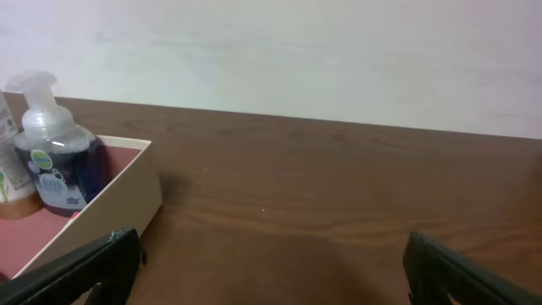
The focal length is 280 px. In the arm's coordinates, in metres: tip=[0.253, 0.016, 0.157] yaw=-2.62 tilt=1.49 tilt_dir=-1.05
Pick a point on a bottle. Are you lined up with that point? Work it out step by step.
Bottle: pixel (55, 144)
Going straight down, the gripper lands: below the image
Error right in the image ≈ -0.212 m
Error up in the image ≈ 0.171 m
Image right, in the arm's axes = (cos(yaw), sin(yaw)) = (cos(-2.62), sin(-2.62)) = (-0.867, -0.498)
Image up, in the arm's axes = (-sin(yaw), cos(yaw)) = (0.498, -0.867)
Move = error right × image right + error up × image up = -0.212 × (-0.867, -0.498) + 0.171 × (0.498, -0.867) = (0.269, -0.043) m
Goal = tip + move = (0.253, 0.016) + (0.269, -0.043) = (0.522, -0.027) m
Distance to move = √(0.269² + (-0.043)²) = 0.272 m
Lined up (within 0.02 m)? 0.272 ≥ 0.02, so no
